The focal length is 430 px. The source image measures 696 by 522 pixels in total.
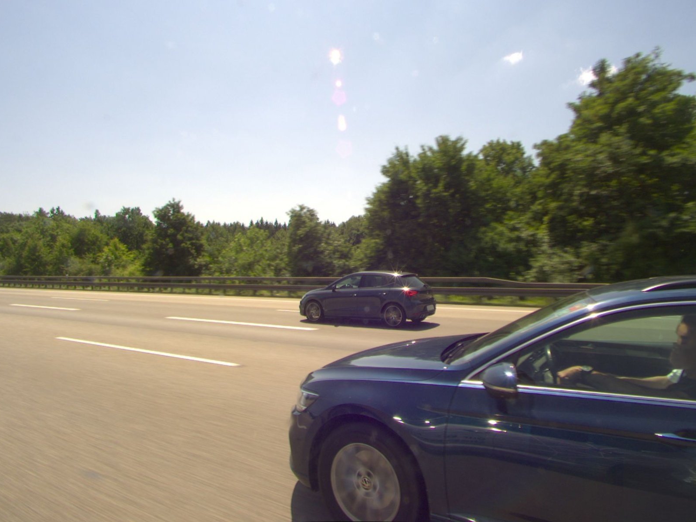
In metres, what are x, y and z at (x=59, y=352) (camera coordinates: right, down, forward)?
(-5.37, 1.64, 7.99)

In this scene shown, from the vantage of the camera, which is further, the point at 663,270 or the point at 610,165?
the point at 610,165

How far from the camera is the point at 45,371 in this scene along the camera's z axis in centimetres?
647

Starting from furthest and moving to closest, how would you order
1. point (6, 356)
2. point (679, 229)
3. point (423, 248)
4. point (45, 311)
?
point (423, 248)
point (679, 229)
point (45, 311)
point (6, 356)

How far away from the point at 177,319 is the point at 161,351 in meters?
5.54

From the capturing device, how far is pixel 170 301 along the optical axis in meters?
20.7

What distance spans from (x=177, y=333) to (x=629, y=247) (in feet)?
62.7

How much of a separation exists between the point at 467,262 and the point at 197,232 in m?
26.1

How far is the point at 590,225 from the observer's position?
27.9 metres

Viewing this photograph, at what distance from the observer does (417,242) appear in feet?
88.3

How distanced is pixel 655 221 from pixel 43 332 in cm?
2368

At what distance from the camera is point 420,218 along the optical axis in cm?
2576

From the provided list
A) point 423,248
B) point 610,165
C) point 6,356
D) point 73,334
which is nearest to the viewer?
point 6,356

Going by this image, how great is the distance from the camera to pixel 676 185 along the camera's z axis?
22.9 metres

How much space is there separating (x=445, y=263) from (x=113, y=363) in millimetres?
20220

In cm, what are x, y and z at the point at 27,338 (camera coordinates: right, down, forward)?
(-718, 167, 962)

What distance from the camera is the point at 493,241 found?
2287 centimetres

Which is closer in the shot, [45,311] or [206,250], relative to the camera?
[45,311]

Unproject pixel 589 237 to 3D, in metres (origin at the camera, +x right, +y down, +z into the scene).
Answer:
(12.98, -1.21, 22.85)

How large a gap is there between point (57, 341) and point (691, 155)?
81.2ft

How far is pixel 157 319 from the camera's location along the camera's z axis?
1344cm

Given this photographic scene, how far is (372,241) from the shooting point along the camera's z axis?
29.0m
